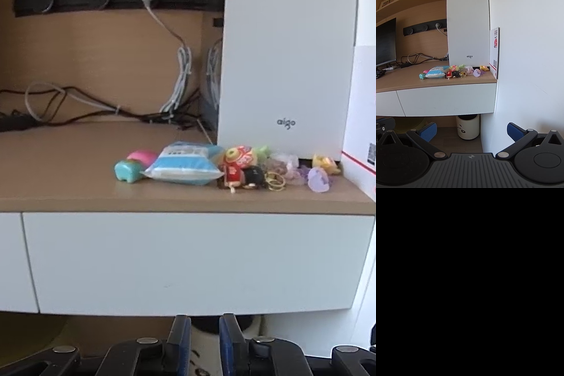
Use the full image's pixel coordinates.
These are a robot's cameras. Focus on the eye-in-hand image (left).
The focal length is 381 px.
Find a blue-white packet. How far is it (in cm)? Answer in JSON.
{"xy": [182, 162], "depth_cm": 46.8}
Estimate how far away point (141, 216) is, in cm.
45.2
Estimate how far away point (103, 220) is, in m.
0.450
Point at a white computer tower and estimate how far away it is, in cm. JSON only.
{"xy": [284, 32], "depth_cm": 49.6}
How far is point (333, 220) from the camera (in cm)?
48.1
